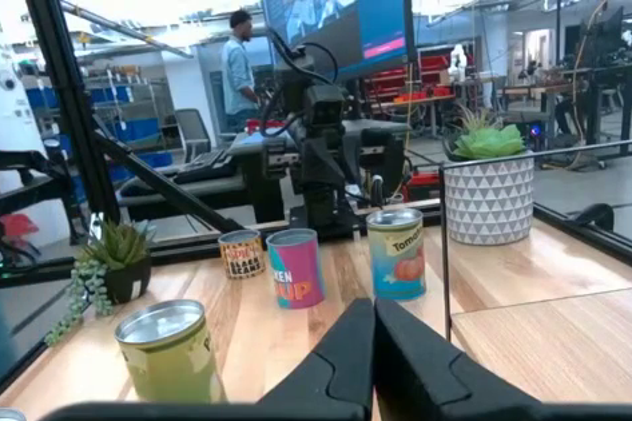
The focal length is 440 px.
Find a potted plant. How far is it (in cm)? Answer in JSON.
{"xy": [111, 271], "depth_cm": 62.5}
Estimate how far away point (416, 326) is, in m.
0.09
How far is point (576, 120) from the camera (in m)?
3.97
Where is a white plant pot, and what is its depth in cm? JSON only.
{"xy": [489, 189], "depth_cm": 63.1}
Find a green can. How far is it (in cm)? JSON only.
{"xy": [162, 334], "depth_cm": 31.8}
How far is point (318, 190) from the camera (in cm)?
73.7
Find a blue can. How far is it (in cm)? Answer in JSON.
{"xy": [394, 226], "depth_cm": 50.0}
